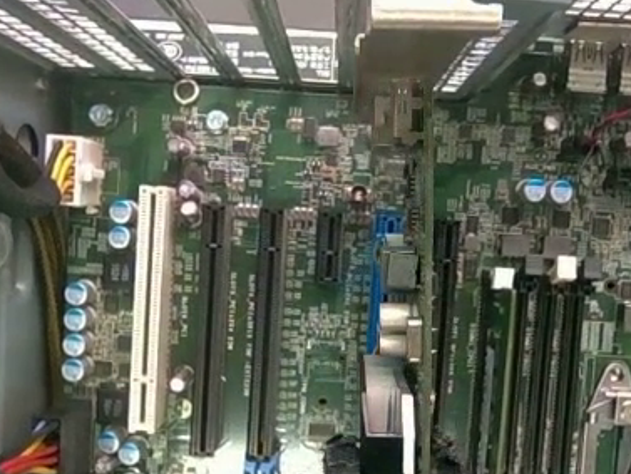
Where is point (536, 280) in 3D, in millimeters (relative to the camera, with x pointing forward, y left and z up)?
(221, -75, -15)

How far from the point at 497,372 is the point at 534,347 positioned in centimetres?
1.6

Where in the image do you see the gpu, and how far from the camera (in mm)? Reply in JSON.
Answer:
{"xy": [387, 464], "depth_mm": 129}

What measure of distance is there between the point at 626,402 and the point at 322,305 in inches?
4.56

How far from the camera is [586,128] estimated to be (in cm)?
23.3

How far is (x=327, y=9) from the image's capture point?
0.15 metres

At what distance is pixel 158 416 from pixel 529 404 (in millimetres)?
133

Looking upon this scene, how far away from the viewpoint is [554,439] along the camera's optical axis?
0.23 meters

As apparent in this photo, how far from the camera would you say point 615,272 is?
0.23 metres

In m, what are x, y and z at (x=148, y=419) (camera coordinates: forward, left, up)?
(0.229, 0.058, -0.063)

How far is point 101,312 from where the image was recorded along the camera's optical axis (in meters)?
0.24

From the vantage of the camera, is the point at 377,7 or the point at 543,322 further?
the point at 543,322

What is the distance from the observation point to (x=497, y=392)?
0.770ft

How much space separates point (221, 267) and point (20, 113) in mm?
83

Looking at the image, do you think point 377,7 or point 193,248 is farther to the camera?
point 193,248

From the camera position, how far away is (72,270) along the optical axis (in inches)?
9.57

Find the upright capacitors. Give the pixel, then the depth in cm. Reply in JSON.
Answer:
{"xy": [79, 325], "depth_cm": 23.6}

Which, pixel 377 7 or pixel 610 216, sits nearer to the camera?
pixel 377 7

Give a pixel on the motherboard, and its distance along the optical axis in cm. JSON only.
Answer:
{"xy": [322, 399], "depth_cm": 23.9}

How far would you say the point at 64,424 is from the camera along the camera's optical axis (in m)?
0.22
